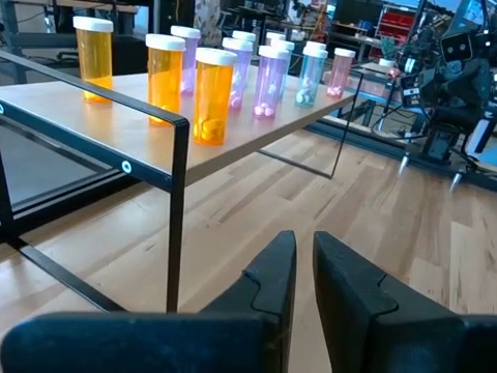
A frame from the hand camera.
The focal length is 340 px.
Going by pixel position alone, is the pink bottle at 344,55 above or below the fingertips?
In the image, the pink bottle at 344,55 is above the fingertips.
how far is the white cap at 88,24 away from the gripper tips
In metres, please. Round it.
0.24 m from the fingertips.
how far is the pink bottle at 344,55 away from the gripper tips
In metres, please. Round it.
0.39 m from the fingertips.
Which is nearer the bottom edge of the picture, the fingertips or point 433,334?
Point 433,334 is closer to the bottom edge than the fingertips.
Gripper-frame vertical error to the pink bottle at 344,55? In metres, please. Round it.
Move 0.07 m up.
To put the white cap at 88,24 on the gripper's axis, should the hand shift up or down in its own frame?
It's up in the gripper's frame.
